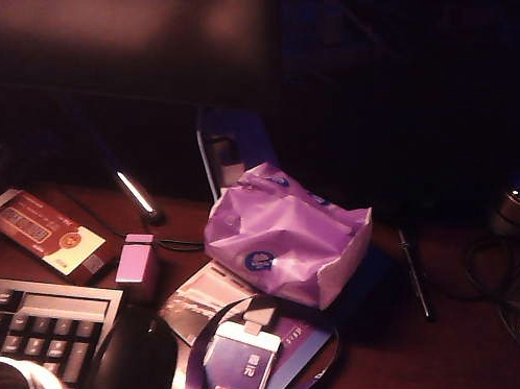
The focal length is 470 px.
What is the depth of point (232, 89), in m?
0.418
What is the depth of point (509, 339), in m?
0.468
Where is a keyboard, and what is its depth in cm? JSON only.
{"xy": [52, 325], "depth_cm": 41.6}
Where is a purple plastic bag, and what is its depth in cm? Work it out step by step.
Pixel: (293, 244)
Opposite edges: (215, 205), (356, 267)
Span in pixels = sqrt((356 - 215)^2 + (267 - 205)^2) = 154 px
True span ≈ 14.2 cm
Depth = focal length * true span / span in pixels = 470 * 14.2 / 154 = 43.3 cm
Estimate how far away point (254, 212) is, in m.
0.435
